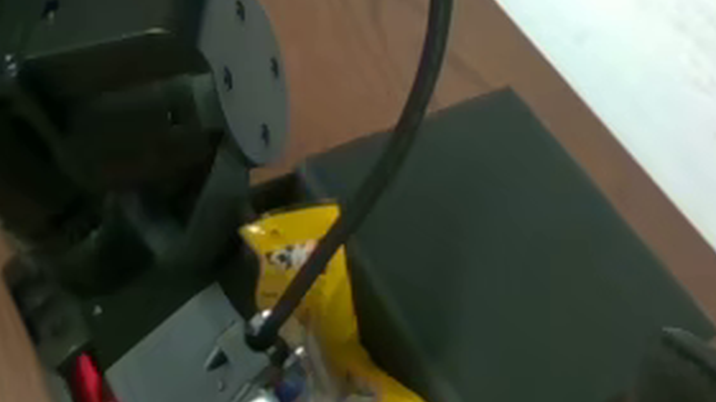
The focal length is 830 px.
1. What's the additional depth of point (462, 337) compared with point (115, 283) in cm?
Around 17.7 cm
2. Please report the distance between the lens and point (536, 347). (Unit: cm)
Around 49.8 cm
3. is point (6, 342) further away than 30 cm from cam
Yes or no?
Yes
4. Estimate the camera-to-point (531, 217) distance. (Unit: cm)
Around 54.9 cm
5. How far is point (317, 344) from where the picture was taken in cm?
Around 49.2 cm
